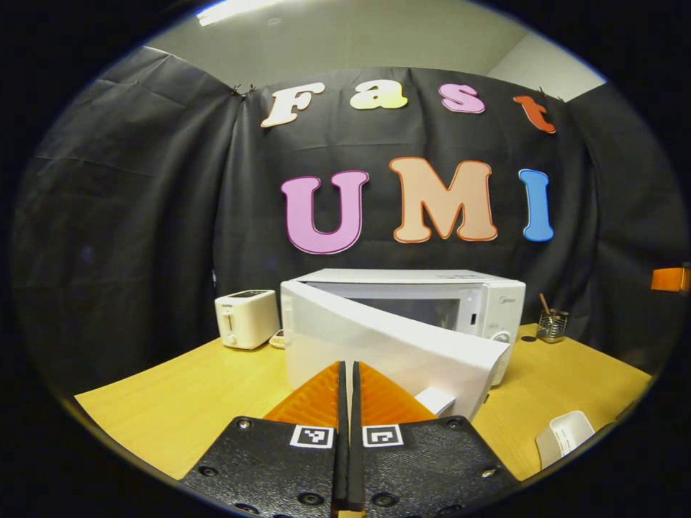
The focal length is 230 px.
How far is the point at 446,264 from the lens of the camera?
628 millimetres

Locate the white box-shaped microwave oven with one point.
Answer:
[424,302]

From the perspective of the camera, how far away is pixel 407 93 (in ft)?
2.13

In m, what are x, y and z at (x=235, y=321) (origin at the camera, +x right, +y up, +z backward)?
(-0.290, -0.183, -0.532)

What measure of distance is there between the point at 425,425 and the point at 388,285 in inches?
10.75

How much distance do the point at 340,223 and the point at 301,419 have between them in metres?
0.66

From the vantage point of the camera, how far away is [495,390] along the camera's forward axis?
0.992 ft

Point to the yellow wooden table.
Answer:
[190,403]

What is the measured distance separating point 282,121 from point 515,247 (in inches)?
40.27

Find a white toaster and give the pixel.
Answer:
[246,318]

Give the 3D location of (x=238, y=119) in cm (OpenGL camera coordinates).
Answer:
(-51.6, 76.6, -82.9)

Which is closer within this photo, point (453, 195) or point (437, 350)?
point (437, 350)

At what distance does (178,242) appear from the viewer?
63.4cm

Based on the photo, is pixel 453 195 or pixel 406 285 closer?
pixel 406 285

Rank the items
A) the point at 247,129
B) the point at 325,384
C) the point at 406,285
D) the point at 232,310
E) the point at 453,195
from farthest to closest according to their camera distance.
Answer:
the point at 247,129
the point at 453,195
the point at 232,310
the point at 406,285
the point at 325,384

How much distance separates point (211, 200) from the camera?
2.499ft

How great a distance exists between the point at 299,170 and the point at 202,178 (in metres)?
0.39

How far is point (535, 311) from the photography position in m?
0.59

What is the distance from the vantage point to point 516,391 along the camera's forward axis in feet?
0.91

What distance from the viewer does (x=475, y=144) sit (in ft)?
1.96
